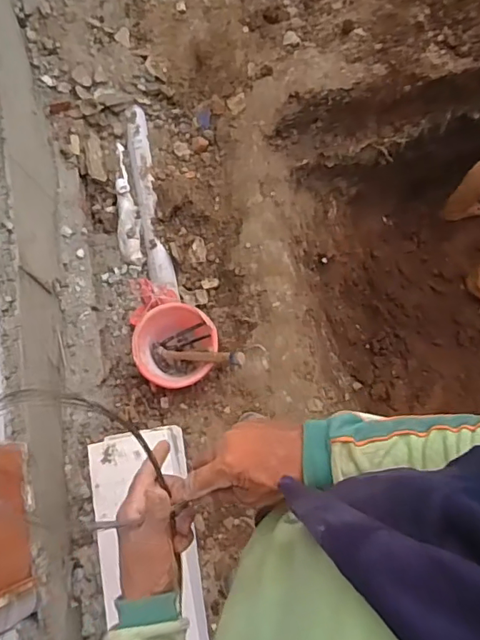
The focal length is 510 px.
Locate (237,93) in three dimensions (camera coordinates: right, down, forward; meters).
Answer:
(-0.009, -0.797, 1.782)

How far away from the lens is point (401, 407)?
1976 millimetres

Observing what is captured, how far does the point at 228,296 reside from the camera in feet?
5.484

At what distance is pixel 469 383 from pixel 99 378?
1.539m

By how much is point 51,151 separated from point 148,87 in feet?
1.381

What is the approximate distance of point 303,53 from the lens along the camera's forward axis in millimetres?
1779

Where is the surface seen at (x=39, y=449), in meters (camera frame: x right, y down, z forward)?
(-0.476, 0.308, 1.206)

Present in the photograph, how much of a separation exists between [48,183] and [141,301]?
0.466 meters

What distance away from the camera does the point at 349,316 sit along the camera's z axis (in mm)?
2039

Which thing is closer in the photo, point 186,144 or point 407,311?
point 186,144

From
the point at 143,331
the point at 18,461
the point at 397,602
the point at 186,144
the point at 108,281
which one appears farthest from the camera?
the point at 186,144

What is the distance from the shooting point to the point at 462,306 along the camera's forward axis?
6.961 ft

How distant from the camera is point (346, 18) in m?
1.800

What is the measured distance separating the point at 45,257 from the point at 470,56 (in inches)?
62.10

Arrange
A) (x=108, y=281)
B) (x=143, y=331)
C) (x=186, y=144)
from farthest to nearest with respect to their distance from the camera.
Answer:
(x=186, y=144), (x=108, y=281), (x=143, y=331)

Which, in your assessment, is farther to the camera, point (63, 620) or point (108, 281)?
point (108, 281)

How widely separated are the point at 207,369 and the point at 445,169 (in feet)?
4.497

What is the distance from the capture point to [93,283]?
1603mm

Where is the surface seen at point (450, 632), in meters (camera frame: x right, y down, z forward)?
(0.082, 0.122, 0.198)

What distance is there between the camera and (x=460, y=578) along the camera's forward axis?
208 millimetres

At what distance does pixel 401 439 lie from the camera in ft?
1.534

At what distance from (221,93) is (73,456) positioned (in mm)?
1301

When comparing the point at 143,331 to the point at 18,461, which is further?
the point at 143,331
